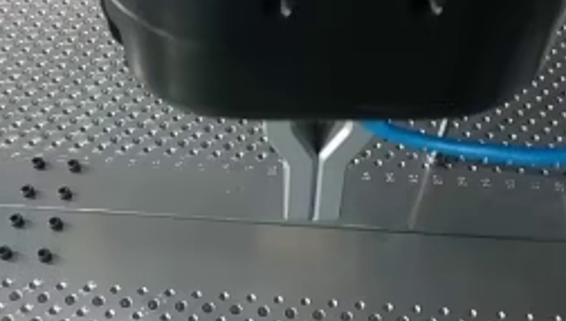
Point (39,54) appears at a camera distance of 66.4 cm.
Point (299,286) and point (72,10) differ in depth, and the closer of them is point (299,286).
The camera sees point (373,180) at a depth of 57.5 cm.
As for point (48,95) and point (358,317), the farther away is point (48,95).
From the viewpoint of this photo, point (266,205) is 55.4 cm away.
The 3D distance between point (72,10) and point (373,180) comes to 37.0 cm.
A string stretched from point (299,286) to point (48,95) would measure 30.3 cm.
